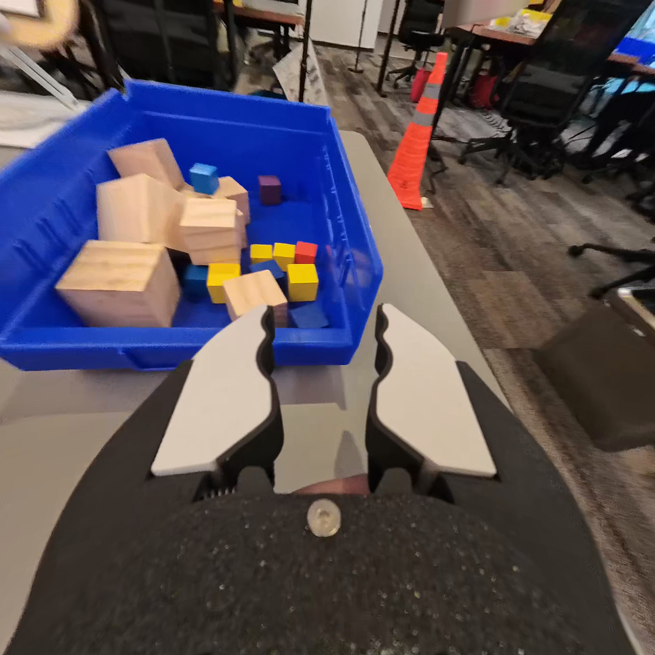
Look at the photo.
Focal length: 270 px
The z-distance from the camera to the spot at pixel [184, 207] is 23.9 centimeters.
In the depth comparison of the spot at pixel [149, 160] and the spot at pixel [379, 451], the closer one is the spot at pixel [379, 451].
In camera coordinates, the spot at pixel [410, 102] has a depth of 344.0 centimeters.
